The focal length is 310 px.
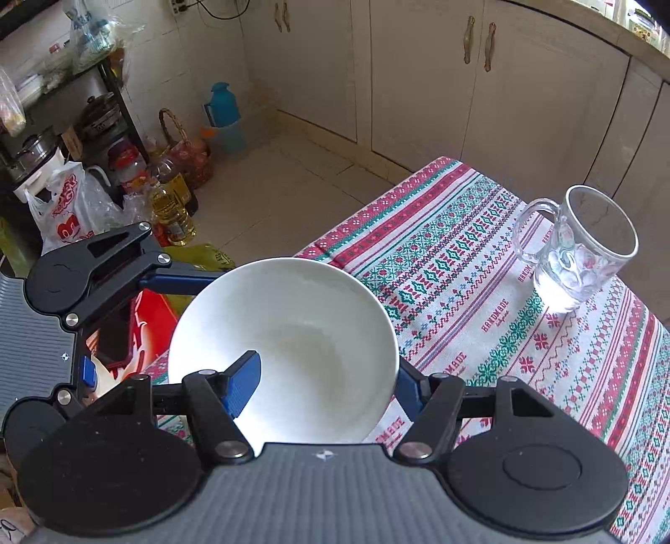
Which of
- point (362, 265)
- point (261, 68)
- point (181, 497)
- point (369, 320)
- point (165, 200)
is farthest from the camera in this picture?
point (261, 68)

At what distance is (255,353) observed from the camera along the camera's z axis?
128mm

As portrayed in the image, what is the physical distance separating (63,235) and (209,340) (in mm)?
1111

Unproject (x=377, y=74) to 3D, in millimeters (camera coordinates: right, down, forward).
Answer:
(177, -712, 855)

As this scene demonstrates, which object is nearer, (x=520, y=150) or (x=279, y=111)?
(x=520, y=150)

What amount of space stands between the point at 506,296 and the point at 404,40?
85.6cm

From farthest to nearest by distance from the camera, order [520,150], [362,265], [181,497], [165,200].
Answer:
[165,200] > [520,150] > [362,265] > [181,497]

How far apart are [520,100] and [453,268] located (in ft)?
2.133

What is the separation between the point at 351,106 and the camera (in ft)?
3.456

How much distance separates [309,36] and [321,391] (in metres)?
1.282

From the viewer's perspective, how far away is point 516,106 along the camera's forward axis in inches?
22.85

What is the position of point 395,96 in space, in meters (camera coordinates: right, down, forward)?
(0.237, -0.630, 0.871)

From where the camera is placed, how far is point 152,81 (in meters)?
1.056

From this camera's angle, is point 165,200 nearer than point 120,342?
No

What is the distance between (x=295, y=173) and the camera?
126.8 centimetres

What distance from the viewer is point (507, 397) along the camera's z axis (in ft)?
0.251

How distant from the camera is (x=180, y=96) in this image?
3.937 ft

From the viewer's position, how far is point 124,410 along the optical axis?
0.234 feet

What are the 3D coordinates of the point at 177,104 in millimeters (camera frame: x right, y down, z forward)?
(-720, -902, 1220)

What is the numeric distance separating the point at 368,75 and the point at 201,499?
3.776 feet

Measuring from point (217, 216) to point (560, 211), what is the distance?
3.844 ft

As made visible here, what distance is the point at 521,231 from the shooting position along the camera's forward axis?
0.950 feet
